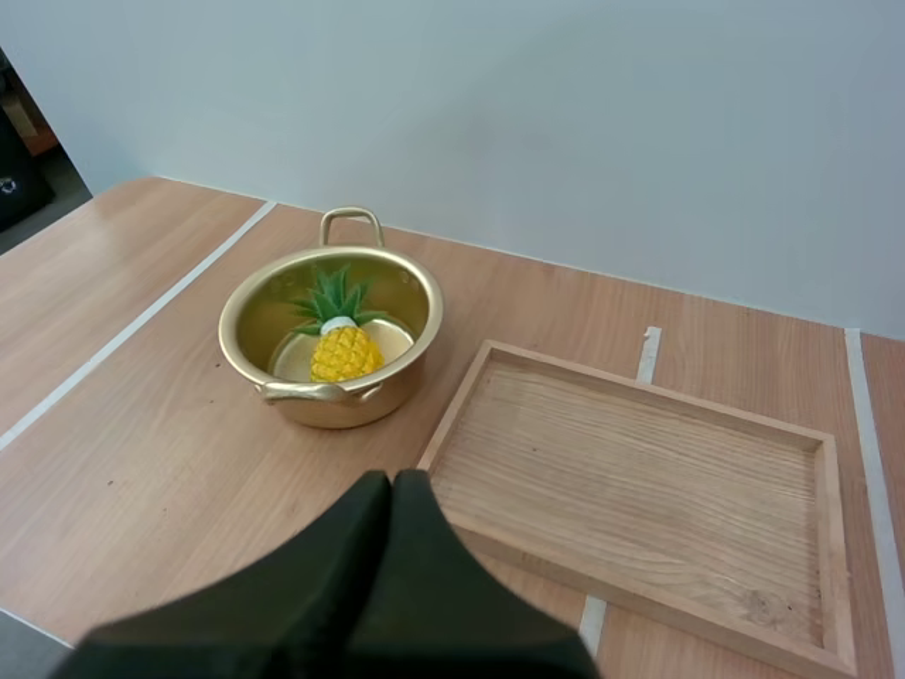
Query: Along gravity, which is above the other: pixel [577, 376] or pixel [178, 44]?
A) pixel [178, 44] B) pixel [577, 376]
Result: A
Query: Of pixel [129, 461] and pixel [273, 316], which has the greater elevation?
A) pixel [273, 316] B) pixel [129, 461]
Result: A
